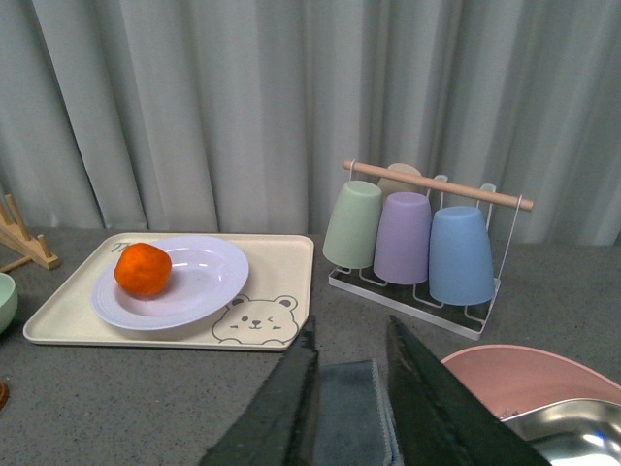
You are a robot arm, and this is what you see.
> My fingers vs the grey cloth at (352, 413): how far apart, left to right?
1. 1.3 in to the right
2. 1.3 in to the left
1.
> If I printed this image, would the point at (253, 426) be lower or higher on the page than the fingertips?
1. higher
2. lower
2.
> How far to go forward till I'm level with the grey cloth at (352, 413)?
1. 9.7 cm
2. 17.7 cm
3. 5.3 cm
2.
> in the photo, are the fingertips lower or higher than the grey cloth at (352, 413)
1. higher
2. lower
1.
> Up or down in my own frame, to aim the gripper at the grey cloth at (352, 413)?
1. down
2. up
1.
